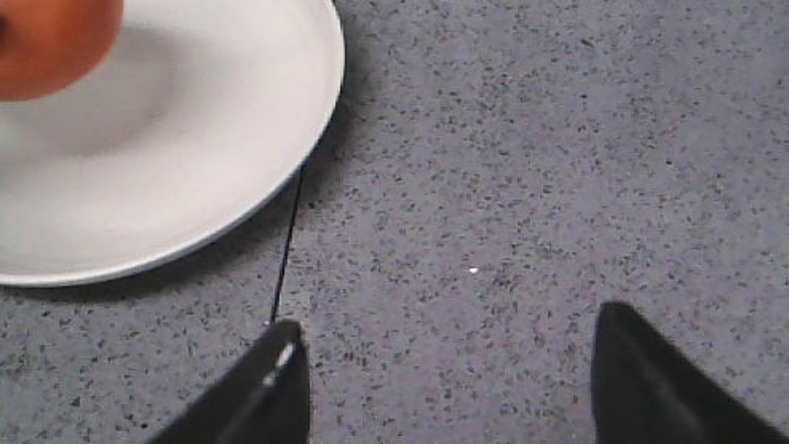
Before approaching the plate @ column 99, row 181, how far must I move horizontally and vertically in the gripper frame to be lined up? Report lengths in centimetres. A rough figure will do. 14 left, 5 down
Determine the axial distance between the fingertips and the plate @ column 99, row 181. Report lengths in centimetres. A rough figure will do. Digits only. 19
